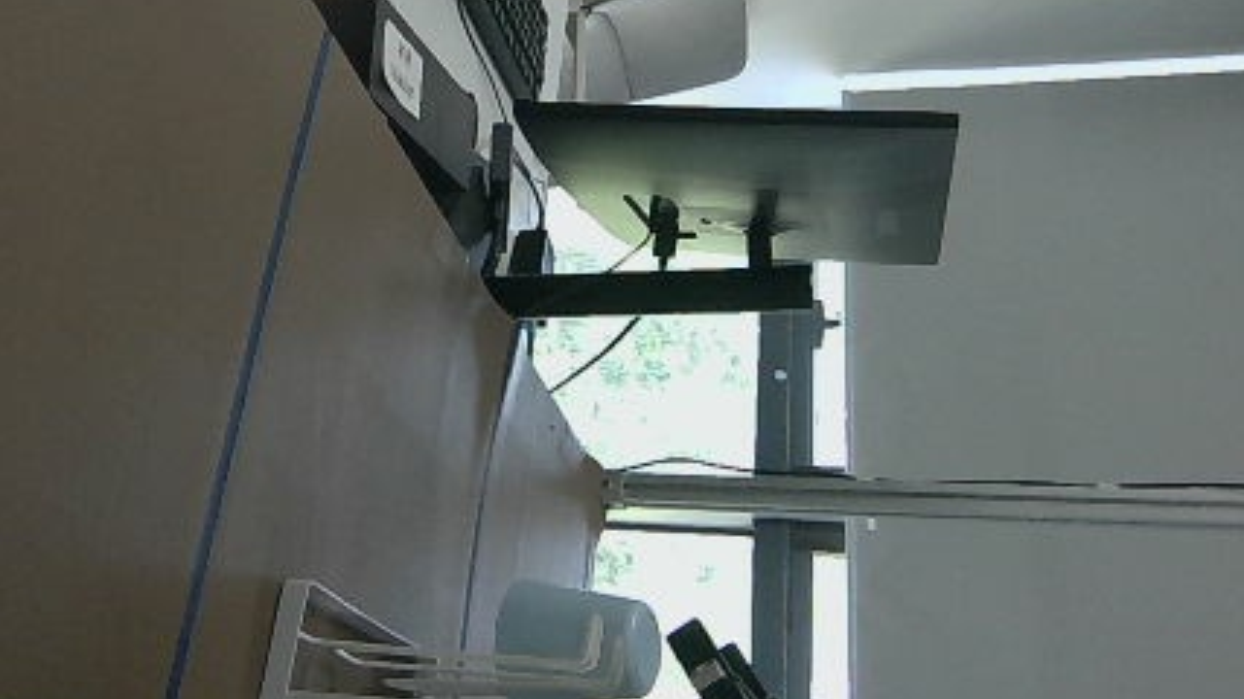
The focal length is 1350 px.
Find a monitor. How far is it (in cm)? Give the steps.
Position in the image: (852, 184)
Opposite edges: (556, 179), (949, 188)
Span in pixels = sqrt((949 - 556)**2 + (188 - 179)**2) = 393 px
Physical span ~ 31.3 cm
Depth = focal length * physical span / span in pixels = 1350 * 31.3 / 393 = 107.5 cm
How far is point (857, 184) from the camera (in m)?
1.062
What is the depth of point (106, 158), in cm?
55.4
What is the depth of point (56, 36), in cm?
52.2
